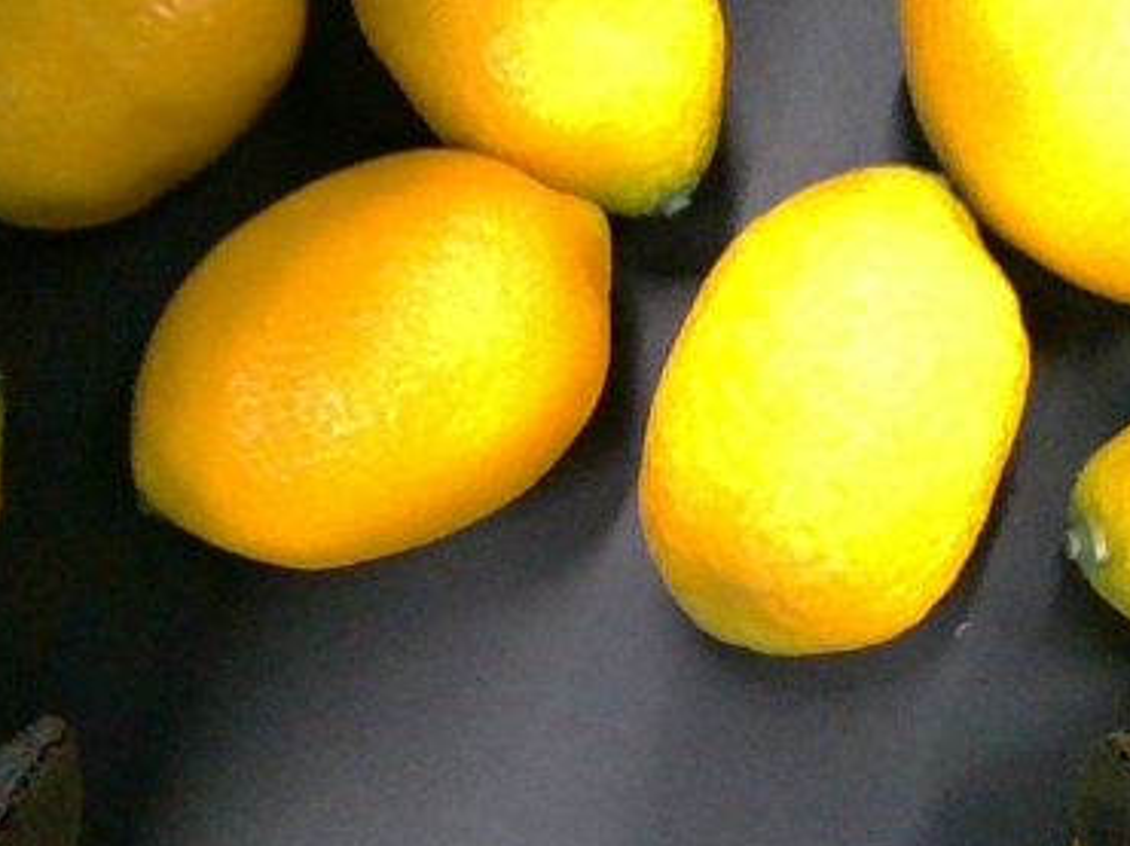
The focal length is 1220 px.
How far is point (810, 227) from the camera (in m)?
0.18
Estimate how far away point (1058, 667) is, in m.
0.20
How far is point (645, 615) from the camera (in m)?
0.22
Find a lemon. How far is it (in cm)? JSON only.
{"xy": [838, 395], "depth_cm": 16.6}
